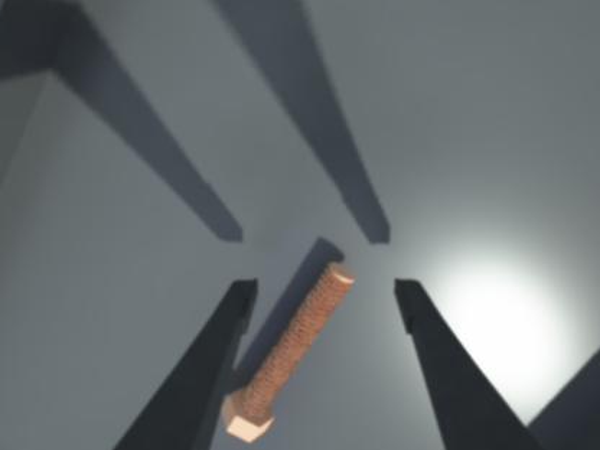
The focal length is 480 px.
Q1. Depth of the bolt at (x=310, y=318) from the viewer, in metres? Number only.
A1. 0.13

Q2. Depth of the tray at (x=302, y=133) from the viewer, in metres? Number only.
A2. 0.12

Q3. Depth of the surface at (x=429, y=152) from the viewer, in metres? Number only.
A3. 0.12

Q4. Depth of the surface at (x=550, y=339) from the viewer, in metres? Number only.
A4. 0.13

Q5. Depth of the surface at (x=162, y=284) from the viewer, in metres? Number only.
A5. 0.14

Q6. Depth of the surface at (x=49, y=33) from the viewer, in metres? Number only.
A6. 0.11

